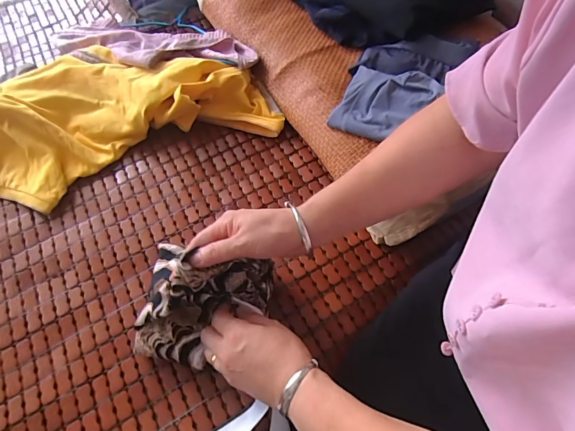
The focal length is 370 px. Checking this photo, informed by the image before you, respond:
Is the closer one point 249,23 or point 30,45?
point 249,23

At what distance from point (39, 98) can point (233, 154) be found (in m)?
0.313

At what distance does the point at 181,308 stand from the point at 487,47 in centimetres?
40.4

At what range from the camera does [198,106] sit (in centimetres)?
55.8

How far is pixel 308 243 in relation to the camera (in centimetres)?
37.2

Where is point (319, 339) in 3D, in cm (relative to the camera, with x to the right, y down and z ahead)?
(3.8, 14.8, 45.2)

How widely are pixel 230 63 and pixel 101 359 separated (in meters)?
0.459

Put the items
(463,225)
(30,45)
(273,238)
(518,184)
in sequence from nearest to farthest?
1. (518,184)
2. (273,238)
3. (463,225)
4. (30,45)

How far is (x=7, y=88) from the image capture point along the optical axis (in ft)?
1.834

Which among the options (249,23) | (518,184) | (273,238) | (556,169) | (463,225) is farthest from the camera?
(249,23)

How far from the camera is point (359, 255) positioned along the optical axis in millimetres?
496

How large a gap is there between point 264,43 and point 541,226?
51.4 cm

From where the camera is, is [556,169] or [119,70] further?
[119,70]

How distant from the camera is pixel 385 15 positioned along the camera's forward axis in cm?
50.7

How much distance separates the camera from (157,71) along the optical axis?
0.573 m

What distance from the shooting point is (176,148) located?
0.576 metres

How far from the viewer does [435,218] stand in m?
0.482

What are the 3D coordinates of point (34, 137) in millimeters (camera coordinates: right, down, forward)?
(-380, -118, 539)

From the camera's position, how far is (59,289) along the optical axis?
48.1 cm

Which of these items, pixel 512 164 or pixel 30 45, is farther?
pixel 30 45

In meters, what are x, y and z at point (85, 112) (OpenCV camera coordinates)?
(-0.320, -0.164, 0.567)

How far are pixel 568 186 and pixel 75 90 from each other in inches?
24.99

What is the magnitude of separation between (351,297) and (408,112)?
257 mm
